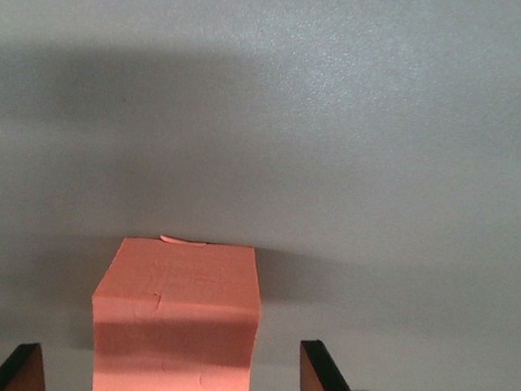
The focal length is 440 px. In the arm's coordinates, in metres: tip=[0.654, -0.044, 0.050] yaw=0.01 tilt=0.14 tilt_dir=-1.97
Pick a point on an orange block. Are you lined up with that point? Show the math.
Orange block: pixel (175, 356)
Spot straight below the gripper: (172, 351)
Offset right in the image: about 0.001 m
Offset up in the image: about -0.001 m
Image right, in the arm's axes = (cos(yaw), sin(yaw)) = (cos(0.01), sin(0.01)) = (1.000, 0.010)
Image up, in the arm's axes = (-sin(yaw), cos(yaw)) = (-0.010, 1.000)
Move = offset right * image right + offset up * image up = 0.001 * (1.000, 0.010) + (-0.001) * (-0.010, 1.000) = (0.001, -0.001) m
Target = tip + move = (0.654, -0.044) + (0.001, -0.001) = (0.655, -0.045) m
Length of the move = sqrt(0.001^2 + (-0.001)^2) = 0.001 m
Lined up (within 0.02 m)? 0.001 < 0.02, so yes
